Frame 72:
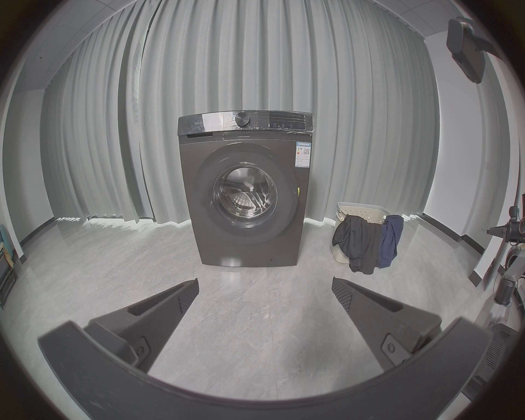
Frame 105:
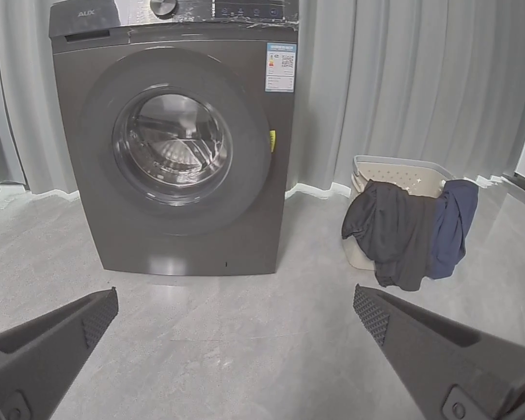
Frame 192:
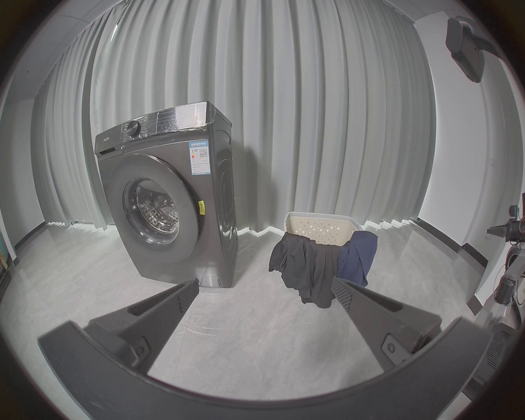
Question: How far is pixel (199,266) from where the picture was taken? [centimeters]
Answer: About 61.6 cm

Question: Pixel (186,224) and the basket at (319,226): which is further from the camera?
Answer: The basket at (319,226)

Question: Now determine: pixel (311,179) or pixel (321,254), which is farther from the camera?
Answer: Pixel (311,179)

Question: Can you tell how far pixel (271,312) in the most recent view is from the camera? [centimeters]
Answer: About 58.3 cm

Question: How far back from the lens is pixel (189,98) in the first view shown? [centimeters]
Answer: About 89.1 cm

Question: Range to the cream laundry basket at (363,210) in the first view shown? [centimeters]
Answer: About 91.0 cm

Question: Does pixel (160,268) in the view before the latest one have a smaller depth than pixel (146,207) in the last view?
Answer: No

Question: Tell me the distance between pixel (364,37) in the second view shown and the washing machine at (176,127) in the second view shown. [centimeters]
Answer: About 102.7 cm

